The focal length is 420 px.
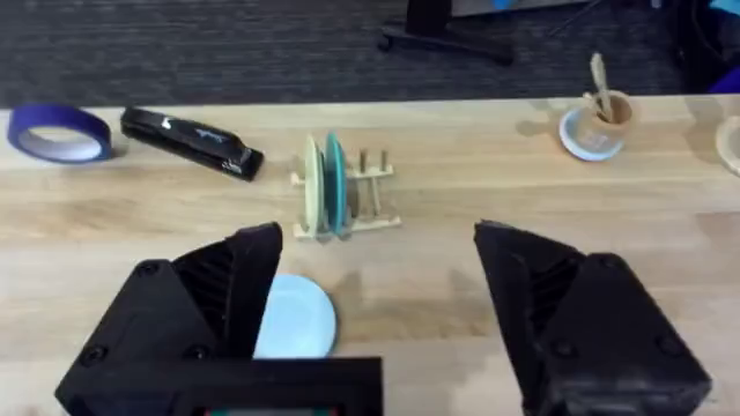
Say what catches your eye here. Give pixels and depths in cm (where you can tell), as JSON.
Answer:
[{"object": "black stapler", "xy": [190, 141], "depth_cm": 49.2}, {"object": "blue tape roll", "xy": [60, 131]}, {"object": "cream-yellow plate", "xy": [311, 183], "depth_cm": 45.0}]

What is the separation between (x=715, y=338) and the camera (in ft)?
1.590

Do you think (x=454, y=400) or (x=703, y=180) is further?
(x=703, y=180)

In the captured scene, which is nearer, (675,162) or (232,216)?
(232,216)

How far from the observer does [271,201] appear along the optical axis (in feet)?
1.720

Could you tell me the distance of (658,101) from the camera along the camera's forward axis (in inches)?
23.62

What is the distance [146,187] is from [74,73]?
56.94 inches

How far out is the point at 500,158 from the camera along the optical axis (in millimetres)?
557

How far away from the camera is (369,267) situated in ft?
1.637

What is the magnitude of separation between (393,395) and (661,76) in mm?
1800

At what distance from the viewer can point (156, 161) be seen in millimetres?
538

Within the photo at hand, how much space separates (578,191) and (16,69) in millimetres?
1983

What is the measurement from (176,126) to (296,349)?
291 mm

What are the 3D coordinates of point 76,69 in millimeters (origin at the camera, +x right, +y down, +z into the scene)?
(-1131, -503, 1602)

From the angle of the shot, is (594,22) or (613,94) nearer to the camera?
(613,94)

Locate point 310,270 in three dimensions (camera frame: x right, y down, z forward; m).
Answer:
(-0.075, 0.081, 0.495)

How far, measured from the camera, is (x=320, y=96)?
5.205 ft

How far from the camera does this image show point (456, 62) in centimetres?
166.5
